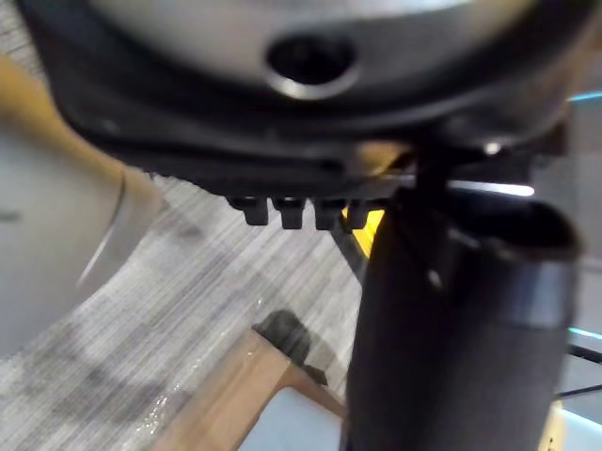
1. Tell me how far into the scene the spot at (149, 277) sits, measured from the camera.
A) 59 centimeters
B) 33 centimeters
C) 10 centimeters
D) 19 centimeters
A
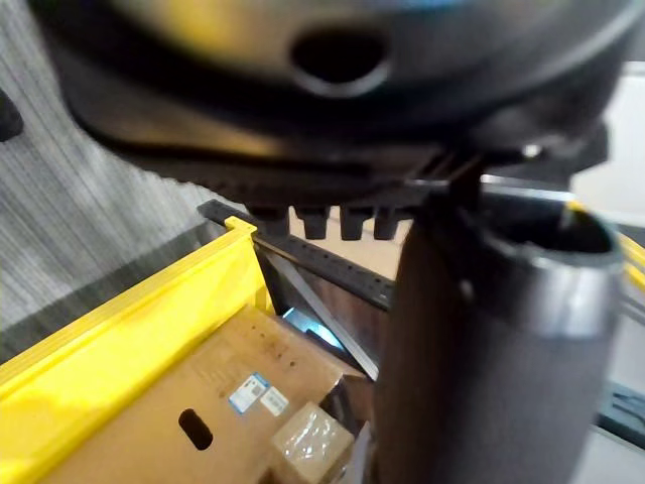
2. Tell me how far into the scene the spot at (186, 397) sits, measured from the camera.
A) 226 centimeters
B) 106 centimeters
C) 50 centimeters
C
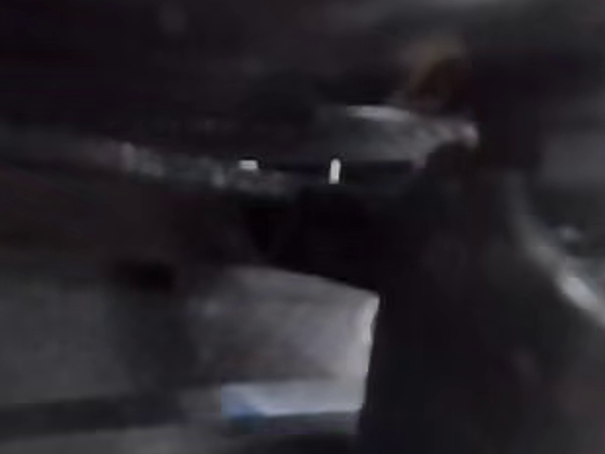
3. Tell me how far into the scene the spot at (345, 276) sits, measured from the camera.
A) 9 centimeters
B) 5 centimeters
A
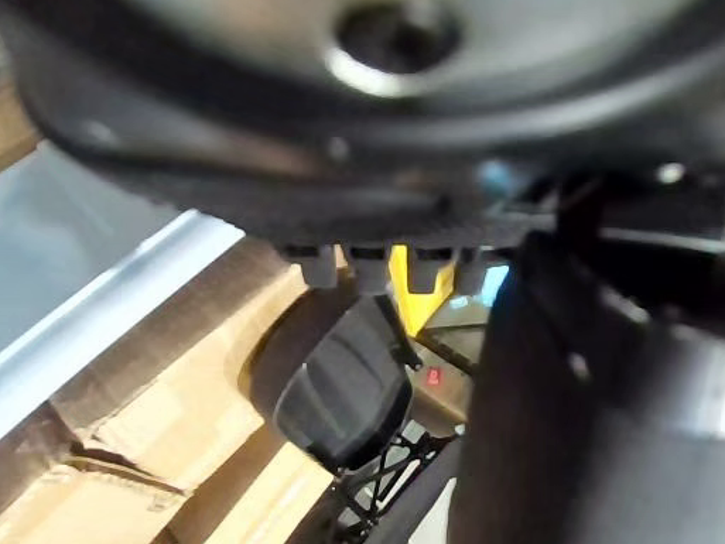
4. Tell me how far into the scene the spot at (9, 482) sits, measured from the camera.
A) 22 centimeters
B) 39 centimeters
A
